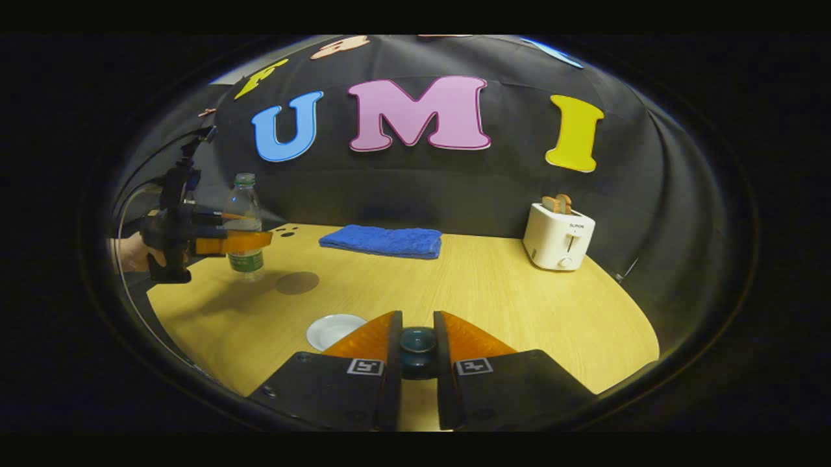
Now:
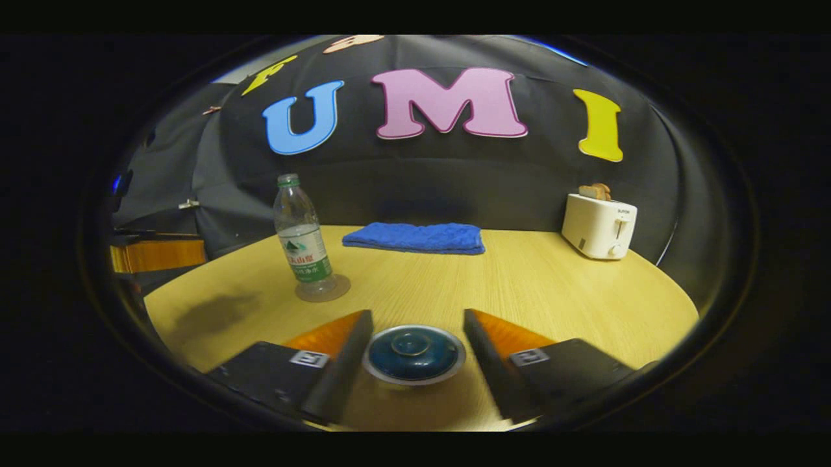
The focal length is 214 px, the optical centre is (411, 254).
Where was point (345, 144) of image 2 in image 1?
[324, 154]
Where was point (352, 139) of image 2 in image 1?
[331, 149]
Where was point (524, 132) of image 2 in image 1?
[487, 144]
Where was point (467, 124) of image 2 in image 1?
[432, 137]
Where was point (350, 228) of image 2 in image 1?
[330, 229]
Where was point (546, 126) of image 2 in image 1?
[513, 136]
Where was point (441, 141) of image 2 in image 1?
[407, 153]
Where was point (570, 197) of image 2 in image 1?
[532, 207]
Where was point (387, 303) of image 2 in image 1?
[341, 300]
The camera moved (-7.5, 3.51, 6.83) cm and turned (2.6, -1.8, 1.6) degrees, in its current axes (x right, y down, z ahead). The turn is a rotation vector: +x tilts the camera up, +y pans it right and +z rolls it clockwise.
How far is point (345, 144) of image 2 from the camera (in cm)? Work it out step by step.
Match in image 1: (324, 154)
Lens distortion: too large to triangulate
Depth ≈ 51.5 cm
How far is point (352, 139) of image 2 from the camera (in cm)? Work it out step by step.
Match in image 1: (331, 149)
Lens distortion: too large to triangulate
Depth ≈ 50.3 cm
